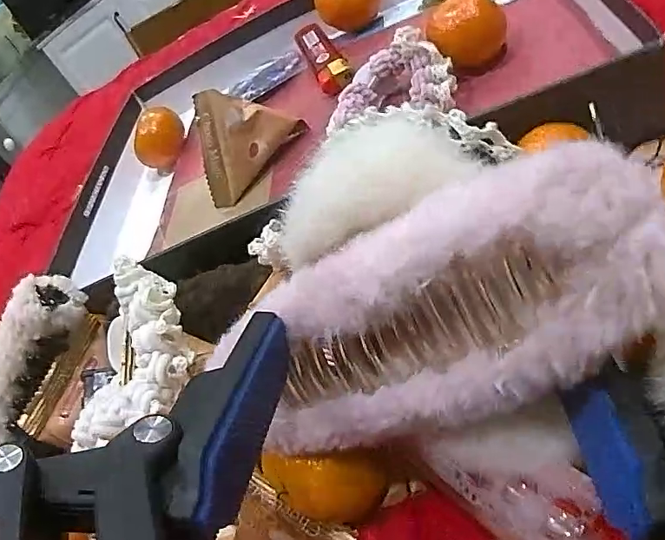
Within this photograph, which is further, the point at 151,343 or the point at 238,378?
the point at 151,343

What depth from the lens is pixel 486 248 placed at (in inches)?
3.49

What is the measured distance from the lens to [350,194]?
0.377 ft

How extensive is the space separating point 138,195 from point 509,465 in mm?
317

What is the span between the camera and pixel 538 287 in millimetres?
88

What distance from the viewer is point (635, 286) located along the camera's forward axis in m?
0.08

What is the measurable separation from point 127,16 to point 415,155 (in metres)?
1.99

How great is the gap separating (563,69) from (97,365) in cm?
22.8

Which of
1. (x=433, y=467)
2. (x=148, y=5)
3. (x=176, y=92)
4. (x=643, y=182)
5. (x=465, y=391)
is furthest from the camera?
(x=148, y=5)

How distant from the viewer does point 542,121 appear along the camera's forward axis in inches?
6.31

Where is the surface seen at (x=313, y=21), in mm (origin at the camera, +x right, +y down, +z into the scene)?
(-17, -166, 334)

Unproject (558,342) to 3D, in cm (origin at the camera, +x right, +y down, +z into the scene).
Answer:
(3.8, 1.3, 8.6)

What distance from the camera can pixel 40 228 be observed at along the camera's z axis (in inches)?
17.35

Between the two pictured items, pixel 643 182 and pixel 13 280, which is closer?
pixel 643 182

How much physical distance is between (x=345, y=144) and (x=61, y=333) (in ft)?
0.48

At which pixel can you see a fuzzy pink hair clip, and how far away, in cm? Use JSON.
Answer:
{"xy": [465, 282], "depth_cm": 9.4}

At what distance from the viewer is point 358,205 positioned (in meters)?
0.11

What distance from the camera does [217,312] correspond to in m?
0.19
